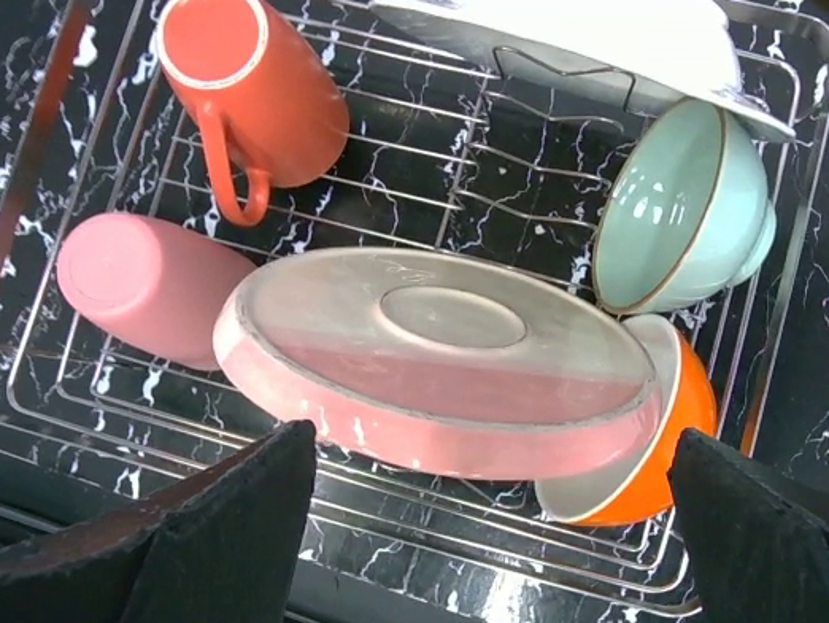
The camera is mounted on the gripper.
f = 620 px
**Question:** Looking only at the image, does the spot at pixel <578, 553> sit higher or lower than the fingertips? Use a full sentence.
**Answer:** The spot at pixel <578, 553> is lower in the image.

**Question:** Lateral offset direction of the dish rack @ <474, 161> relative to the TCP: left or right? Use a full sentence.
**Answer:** To reach the dish rack, the hand has to go left.

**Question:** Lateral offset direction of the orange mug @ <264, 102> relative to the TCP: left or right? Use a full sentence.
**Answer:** To reach the orange mug @ <264, 102>, the hand has to go left.

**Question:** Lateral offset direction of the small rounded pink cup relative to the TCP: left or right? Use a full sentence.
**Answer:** To reach the small rounded pink cup, the hand has to go left.

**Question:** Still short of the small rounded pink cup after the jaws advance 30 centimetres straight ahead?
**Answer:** No

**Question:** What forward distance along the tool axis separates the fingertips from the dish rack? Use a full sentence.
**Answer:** Moving straight along its axis, the tool tip reaches the level of the dish rack after 30.1 centimetres.

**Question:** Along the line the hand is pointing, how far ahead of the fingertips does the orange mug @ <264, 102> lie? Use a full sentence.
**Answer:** The approach depth from the fingertips to the orange mug @ <264, 102> is about 22.7 centimetres.

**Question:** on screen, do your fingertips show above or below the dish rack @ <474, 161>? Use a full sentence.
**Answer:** The fingertips appear below the dish rack @ <474, 161> in the picture.

